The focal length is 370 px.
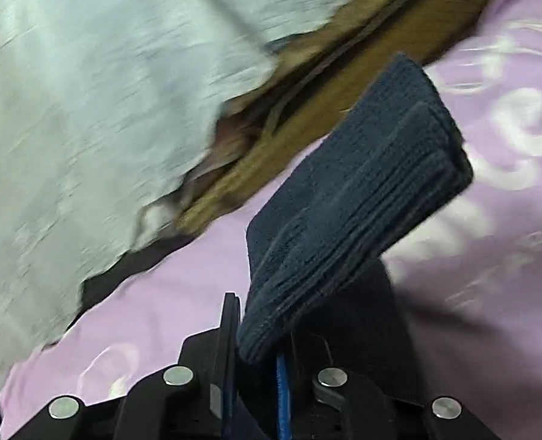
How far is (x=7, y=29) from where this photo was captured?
449 millimetres

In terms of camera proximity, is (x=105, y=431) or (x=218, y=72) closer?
(x=105, y=431)

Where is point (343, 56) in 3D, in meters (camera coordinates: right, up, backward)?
(0.116, 0.255, -0.534)

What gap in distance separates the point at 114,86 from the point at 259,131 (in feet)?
0.797

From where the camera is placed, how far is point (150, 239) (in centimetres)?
63.5

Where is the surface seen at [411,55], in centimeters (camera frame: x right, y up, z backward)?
(23.1, 26.6, -53.1)

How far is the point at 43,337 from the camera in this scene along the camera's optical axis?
2.269 feet

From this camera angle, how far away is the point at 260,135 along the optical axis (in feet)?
1.953

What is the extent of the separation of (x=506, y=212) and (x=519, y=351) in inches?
3.76

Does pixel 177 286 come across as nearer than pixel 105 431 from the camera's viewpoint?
No

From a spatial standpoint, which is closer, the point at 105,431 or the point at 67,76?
the point at 105,431

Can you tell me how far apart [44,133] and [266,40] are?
0.396 meters

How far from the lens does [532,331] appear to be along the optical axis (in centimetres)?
14.5

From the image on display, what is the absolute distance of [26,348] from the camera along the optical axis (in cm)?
69.3

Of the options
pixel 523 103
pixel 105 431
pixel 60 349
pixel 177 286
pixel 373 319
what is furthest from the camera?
pixel 60 349

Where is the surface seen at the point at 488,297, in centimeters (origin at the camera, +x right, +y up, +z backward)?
(12.0, -4.3, -17.7)

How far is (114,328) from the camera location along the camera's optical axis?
1.567ft

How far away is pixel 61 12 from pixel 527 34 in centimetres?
60.9

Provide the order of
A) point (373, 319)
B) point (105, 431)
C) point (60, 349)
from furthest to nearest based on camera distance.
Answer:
point (60, 349)
point (373, 319)
point (105, 431)

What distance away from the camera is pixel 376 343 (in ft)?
0.462

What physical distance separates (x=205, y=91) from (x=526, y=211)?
44.7 centimetres

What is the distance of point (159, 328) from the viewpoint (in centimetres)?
38.9

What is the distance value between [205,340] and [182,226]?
54.4cm
